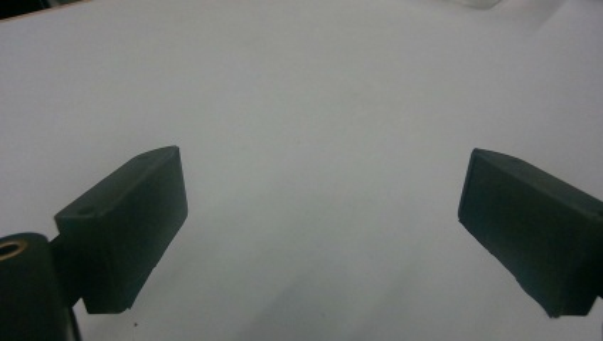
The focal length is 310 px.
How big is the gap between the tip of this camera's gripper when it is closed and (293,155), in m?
0.081

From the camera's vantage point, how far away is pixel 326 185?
0.565 ft

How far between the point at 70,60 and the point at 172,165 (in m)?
0.250

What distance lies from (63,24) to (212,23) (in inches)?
5.74

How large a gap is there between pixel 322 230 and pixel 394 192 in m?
0.048

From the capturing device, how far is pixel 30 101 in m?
0.219

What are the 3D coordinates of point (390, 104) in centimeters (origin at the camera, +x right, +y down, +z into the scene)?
(6.5, -4.8, 22.5)

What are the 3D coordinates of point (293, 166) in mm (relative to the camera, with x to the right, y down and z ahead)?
(-5, -2, 181)

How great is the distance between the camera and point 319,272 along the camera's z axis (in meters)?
0.138

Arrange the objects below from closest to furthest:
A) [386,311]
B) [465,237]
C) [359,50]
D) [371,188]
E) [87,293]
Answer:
1. [87,293]
2. [386,311]
3. [465,237]
4. [371,188]
5. [359,50]

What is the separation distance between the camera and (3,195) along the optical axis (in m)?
0.163

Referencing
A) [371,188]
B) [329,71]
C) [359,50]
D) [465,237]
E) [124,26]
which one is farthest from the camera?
[124,26]

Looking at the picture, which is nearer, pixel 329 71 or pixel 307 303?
pixel 307 303

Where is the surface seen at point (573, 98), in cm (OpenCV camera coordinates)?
(20.8, -5.5, 23.4)

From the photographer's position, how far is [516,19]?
13.19 inches

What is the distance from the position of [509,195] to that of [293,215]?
0.101 m

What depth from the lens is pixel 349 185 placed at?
0.172 m

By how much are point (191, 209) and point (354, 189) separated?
88mm

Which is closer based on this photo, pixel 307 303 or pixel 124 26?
pixel 307 303

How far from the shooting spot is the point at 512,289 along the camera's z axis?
13.4cm

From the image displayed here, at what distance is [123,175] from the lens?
7.8cm

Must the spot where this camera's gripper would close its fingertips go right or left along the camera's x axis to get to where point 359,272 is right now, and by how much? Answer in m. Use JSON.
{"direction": "right", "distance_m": 0.021}

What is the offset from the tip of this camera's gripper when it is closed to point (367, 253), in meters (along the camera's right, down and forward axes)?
(0.026, 0.044, 0.037)

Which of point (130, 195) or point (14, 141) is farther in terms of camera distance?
point (14, 141)

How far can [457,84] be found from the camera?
0.244 m

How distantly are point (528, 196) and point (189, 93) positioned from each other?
0.219 meters

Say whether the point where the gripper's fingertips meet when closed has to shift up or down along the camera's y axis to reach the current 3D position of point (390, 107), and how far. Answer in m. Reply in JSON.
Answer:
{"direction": "up", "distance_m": 0.041}
